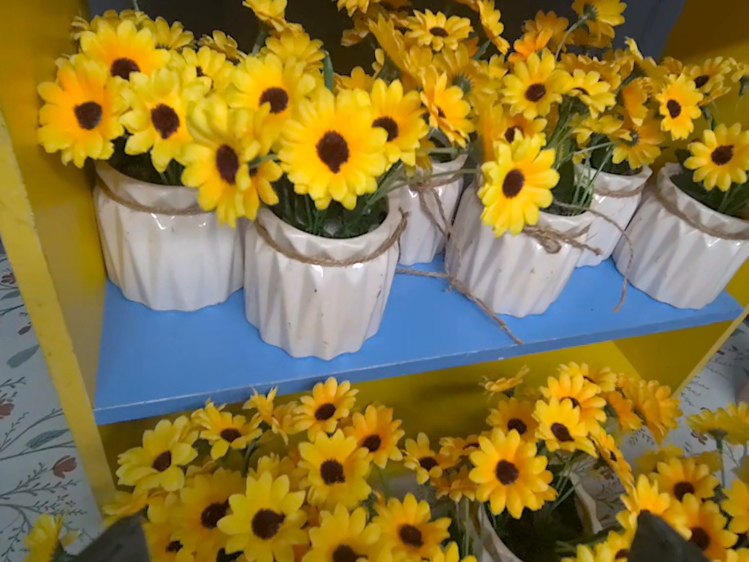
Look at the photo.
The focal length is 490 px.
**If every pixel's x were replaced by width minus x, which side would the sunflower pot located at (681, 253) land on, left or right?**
Left

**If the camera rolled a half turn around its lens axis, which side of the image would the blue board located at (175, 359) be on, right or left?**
Right

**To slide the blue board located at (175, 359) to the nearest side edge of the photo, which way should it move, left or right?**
Left

